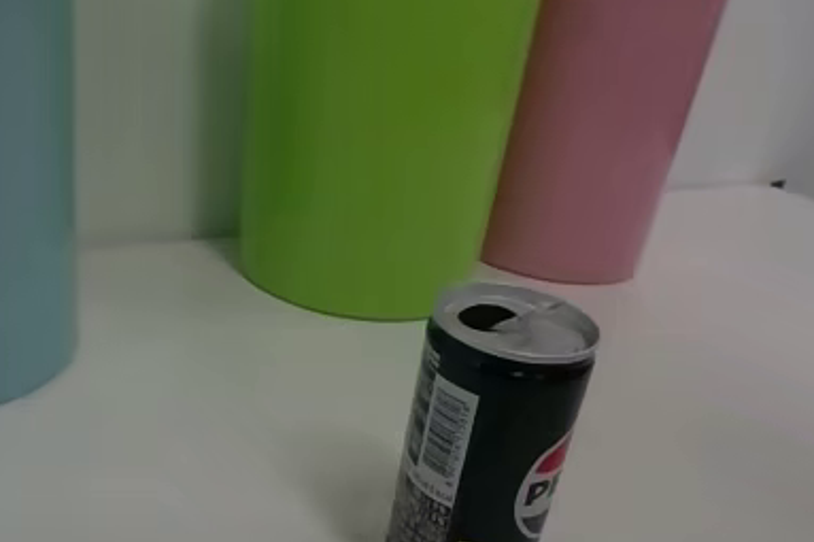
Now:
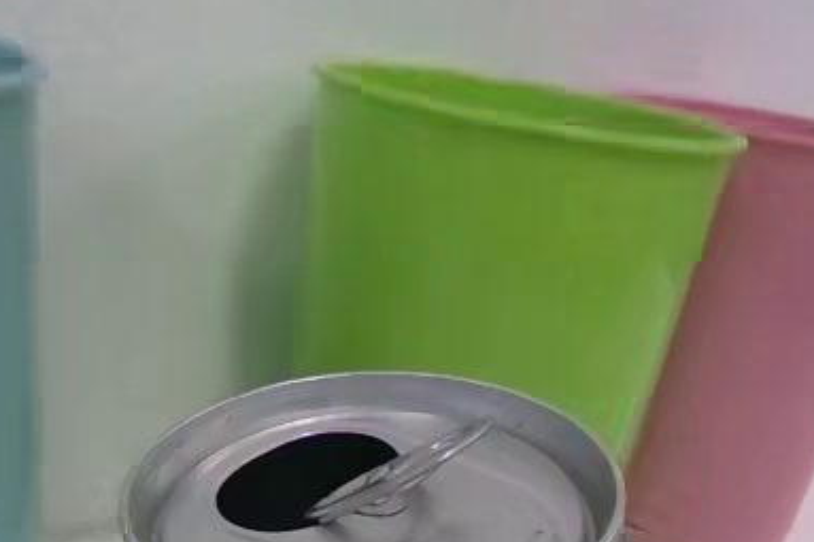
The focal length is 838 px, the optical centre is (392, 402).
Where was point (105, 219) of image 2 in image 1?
out of view
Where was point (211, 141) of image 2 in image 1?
out of view
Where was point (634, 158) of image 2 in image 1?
out of view
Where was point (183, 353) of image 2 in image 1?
[160, 94]
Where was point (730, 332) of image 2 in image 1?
[581, 75]
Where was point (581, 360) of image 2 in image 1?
[456, 57]
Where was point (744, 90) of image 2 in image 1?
out of view
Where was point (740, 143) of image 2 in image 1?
out of view
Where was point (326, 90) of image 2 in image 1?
out of view
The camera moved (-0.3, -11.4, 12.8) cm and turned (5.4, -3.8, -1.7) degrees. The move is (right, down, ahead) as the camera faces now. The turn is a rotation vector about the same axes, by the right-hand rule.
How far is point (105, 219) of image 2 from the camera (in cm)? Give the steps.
Same point in image 1: out of view, so can't triangulate
Depth by eye ≈ 33.6 cm
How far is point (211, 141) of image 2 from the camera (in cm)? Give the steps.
Same point in image 1: out of view, so can't triangulate
Depth by eye ≈ 34.5 cm
